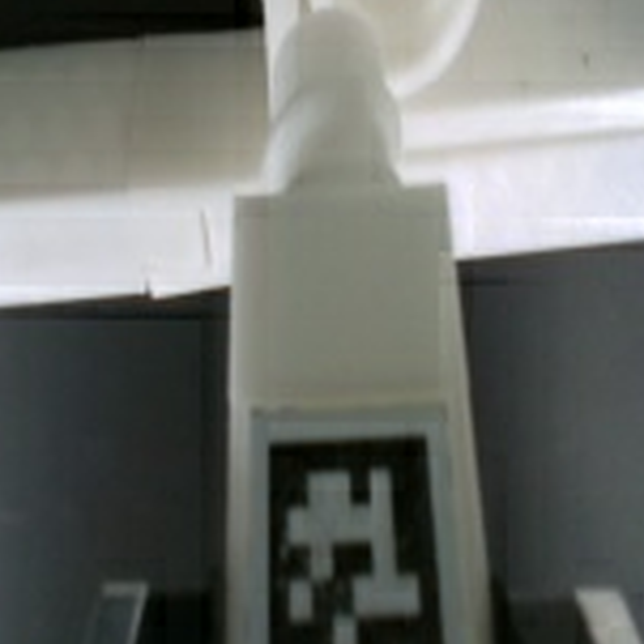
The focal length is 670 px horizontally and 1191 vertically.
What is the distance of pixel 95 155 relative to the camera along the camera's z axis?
0.497 ft

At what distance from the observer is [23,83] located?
0.527ft

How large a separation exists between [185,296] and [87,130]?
0.063 metres

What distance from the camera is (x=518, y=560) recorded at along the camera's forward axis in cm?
30.9

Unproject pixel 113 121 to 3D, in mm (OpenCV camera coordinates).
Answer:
(-49, -26, 155)

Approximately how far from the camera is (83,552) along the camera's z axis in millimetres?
286

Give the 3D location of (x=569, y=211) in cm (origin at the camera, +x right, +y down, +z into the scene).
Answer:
(5.9, -1.5, 16.1)

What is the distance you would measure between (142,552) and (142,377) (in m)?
0.074

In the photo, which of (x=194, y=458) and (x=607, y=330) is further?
(x=194, y=458)

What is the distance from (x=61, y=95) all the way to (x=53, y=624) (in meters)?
0.202

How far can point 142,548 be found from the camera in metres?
0.288

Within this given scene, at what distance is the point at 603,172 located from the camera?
0.512 feet

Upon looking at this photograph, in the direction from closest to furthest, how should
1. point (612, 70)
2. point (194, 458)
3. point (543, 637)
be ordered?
point (543, 637), point (612, 70), point (194, 458)

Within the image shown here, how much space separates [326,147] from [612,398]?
19.4cm

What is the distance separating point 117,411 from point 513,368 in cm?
14.1

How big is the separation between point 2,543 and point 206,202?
181 millimetres

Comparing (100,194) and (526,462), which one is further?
(526,462)

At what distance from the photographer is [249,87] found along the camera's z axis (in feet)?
0.519

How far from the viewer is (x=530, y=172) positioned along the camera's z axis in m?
0.155

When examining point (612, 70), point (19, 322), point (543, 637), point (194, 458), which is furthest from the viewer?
point (194, 458)

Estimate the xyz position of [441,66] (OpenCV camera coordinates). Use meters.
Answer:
(0.025, -0.030, 0.138)

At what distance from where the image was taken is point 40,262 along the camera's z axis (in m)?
0.154
